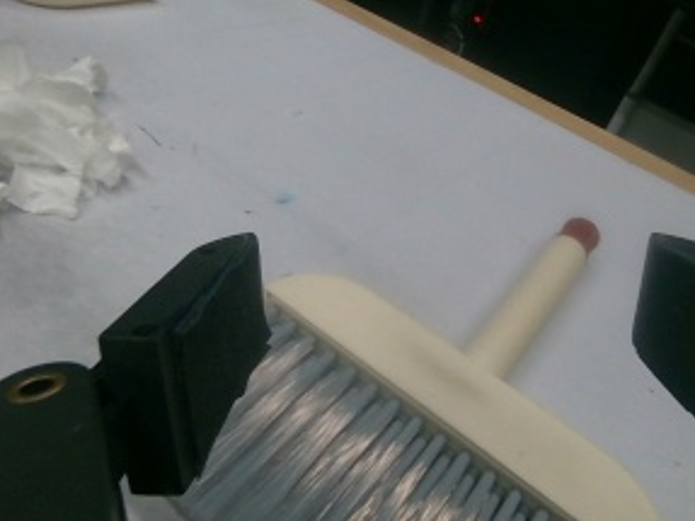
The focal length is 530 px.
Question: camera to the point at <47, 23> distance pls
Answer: 38.1 cm.

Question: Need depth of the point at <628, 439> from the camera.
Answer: 20.6 cm.

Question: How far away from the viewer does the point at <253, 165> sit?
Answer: 30.1 cm.

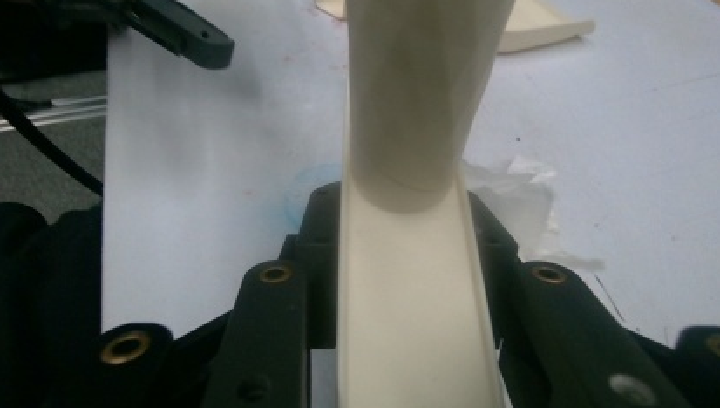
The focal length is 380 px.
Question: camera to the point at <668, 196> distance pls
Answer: 20.4 cm.

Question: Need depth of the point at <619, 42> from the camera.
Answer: 28.9 cm.

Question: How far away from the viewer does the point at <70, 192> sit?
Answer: 94.1 cm.

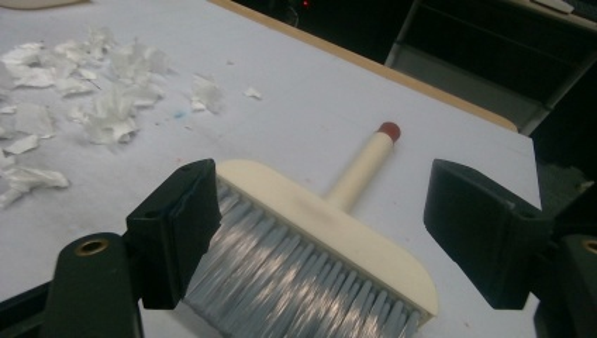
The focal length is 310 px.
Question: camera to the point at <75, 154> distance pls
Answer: 21.6 cm.

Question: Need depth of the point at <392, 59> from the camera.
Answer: 161.7 cm.

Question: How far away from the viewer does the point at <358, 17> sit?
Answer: 169.2 cm.

